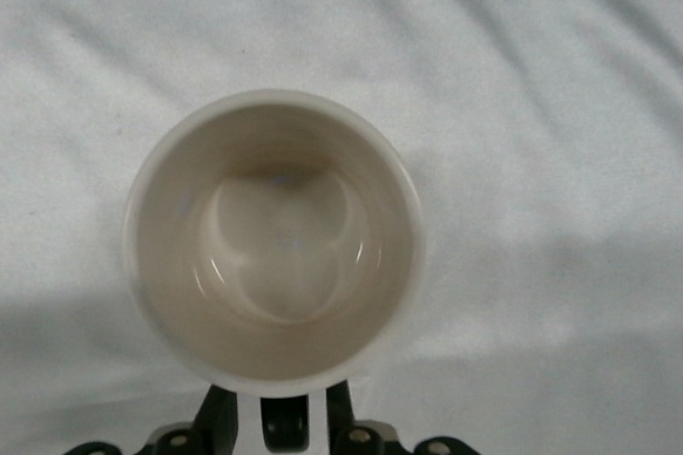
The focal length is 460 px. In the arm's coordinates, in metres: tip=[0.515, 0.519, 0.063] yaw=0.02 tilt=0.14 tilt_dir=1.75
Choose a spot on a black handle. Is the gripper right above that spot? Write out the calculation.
Black handle: pixel (283, 418)
Where the gripper would land: (280, 398)
Gap right in the picture ≈ 0.002 m
Gap up in the picture ≈ -0.004 m
Picture right, in the arm's axes = (cos(yaw), sin(yaw)) = (cos(0.02), sin(0.02)) = (1.000, 0.020)
Picture up, in the arm's axes = (-sin(yaw), cos(yaw)) = (-0.020, 1.000)
Move = gap right × picture right + gap up × picture up = 0.002 × (1.000, 0.020) + (-0.004) × (-0.020, 1.000) = (0.002, -0.004) m
Goal = tip + move = (0.515, 0.519) + (0.002, -0.004) = (0.517, 0.515) m
Distance to move = √(0.002² + (-0.004)²) = 0.004 m
Lined up (within 0.02 m)? 0.004 < 0.02, so yes
